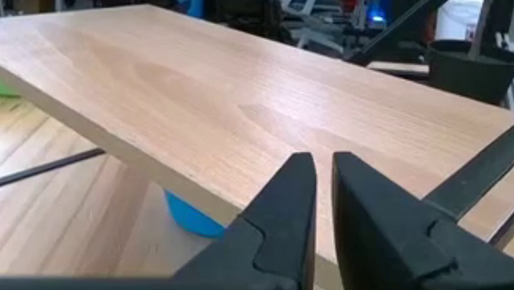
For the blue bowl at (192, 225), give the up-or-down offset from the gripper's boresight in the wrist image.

Down by 20.3 cm.

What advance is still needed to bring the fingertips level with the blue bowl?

Approximately 27.7 cm.

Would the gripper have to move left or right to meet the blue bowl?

Left.

